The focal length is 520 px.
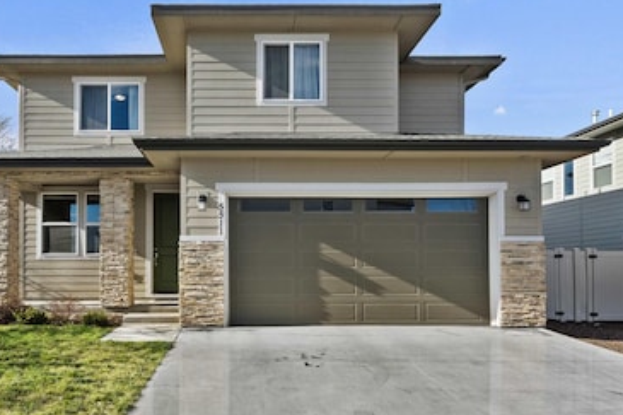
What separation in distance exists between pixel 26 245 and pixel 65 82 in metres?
4.09

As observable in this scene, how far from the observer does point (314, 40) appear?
11.7 metres

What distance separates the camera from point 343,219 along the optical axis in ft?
34.0

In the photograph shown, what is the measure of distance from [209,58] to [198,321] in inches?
220

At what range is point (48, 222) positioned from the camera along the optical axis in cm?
1162

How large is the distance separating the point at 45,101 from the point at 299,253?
747cm

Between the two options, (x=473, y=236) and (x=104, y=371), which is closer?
(x=104, y=371)

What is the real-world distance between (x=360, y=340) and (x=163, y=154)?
16.2 ft

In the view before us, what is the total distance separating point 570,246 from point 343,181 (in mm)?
11597

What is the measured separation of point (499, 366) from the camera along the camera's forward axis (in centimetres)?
715

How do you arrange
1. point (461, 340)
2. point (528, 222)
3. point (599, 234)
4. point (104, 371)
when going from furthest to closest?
point (599, 234) > point (528, 222) > point (461, 340) > point (104, 371)

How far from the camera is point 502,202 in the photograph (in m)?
10.6

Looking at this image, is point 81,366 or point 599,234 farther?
point 599,234

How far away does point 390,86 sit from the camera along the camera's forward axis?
1193 centimetres

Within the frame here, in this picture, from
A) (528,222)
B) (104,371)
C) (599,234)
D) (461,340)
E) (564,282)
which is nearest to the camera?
(104,371)

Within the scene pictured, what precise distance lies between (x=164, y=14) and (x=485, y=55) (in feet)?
24.6

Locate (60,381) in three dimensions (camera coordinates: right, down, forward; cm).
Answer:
(-281, 195, 532)

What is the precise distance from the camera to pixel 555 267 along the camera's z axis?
12.8 m

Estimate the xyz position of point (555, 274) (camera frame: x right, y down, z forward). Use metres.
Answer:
(5.40, 1.57, 12.74)

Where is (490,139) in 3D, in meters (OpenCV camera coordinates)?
(3.19, -1.20, 10.41)

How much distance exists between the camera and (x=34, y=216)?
11573 mm

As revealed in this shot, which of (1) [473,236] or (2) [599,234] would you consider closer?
(1) [473,236]

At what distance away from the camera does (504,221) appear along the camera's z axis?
10571 mm
